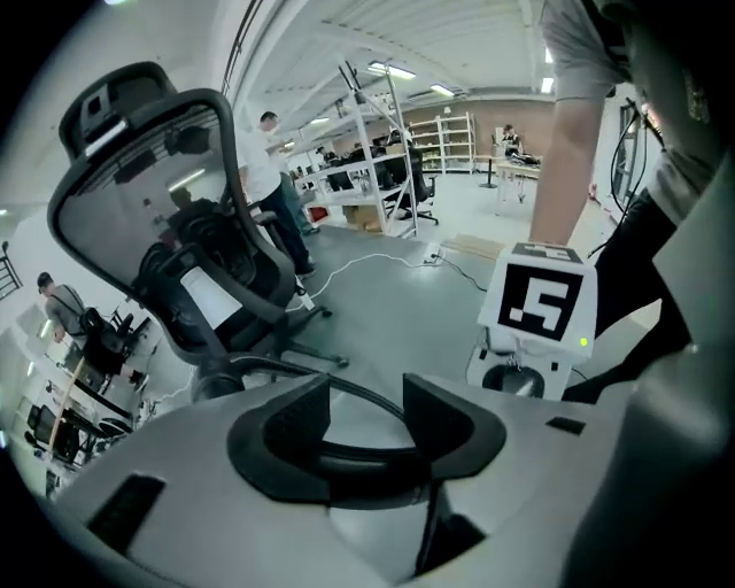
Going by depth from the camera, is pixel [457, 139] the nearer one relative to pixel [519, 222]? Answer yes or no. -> no
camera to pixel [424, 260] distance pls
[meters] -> 1.31 metres
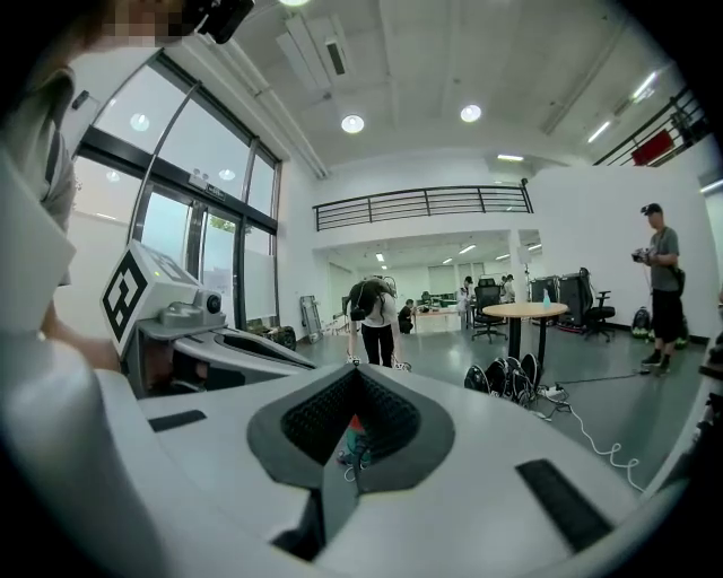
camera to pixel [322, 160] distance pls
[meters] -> 4.60 metres
